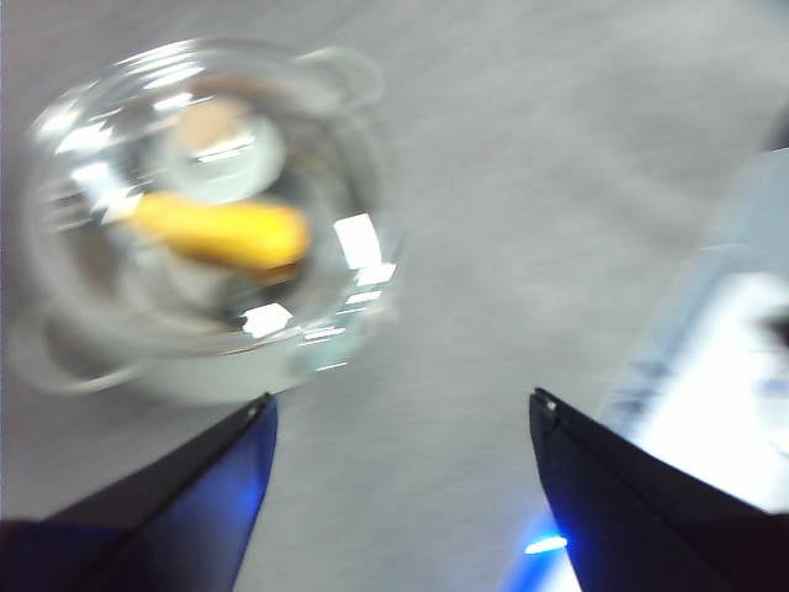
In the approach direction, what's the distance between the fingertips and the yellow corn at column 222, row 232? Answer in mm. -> The yellow corn at column 222, row 232 is 229 mm ahead.
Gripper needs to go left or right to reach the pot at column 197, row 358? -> The answer is left.
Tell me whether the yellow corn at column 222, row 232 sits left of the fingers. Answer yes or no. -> Yes
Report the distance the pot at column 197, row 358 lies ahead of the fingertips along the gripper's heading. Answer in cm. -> The pot at column 197, row 358: 19.0 cm.
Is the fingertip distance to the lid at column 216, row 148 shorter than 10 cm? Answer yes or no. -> No
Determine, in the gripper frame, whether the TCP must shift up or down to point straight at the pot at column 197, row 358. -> Shift down.
